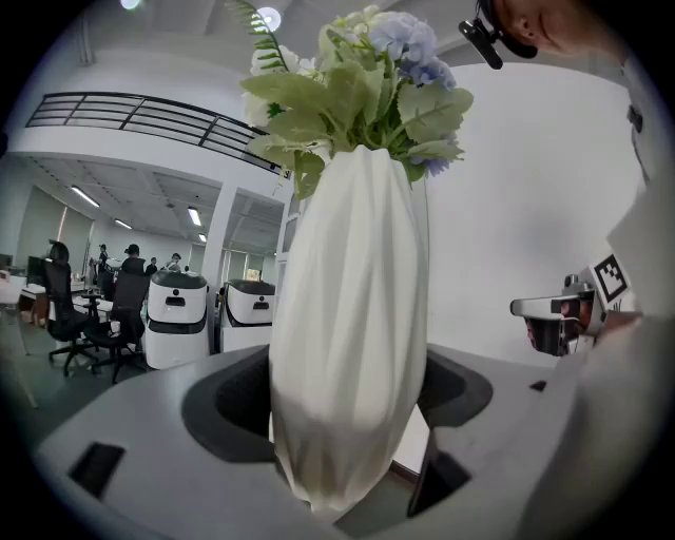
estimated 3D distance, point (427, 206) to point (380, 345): 58.6 cm.
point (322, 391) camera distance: 6.1 cm.
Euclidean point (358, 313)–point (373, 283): 1.6 cm.
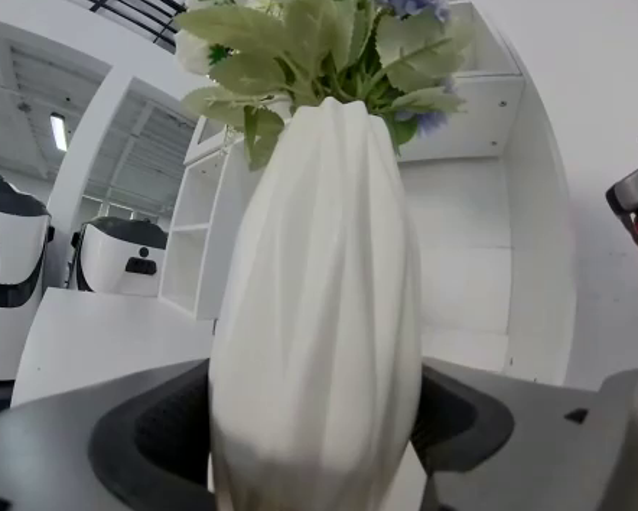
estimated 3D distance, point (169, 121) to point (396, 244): 278.3 cm.
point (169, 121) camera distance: 182.1 cm.
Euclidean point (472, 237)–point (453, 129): 24.9 cm.
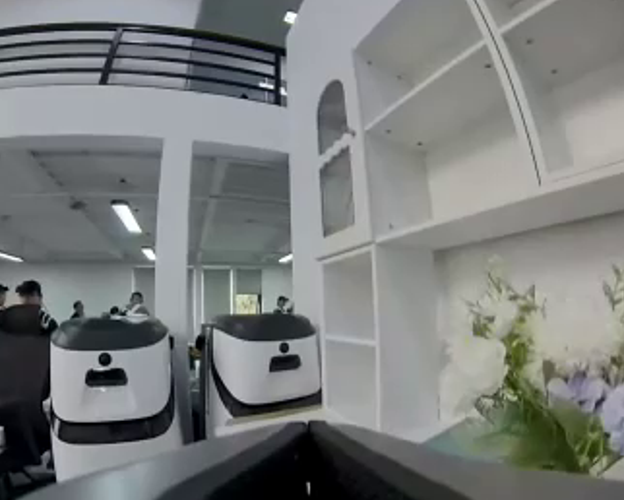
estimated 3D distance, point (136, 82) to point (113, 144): 65.0 cm.
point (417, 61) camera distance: 85.1 cm.
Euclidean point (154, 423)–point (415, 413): 102.1 cm.
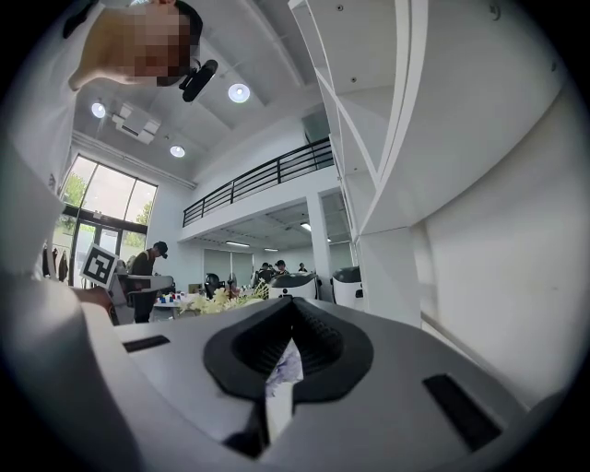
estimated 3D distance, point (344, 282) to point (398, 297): 78.5 cm.
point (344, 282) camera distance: 121.8 cm.
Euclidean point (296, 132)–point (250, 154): 132.6 cm.
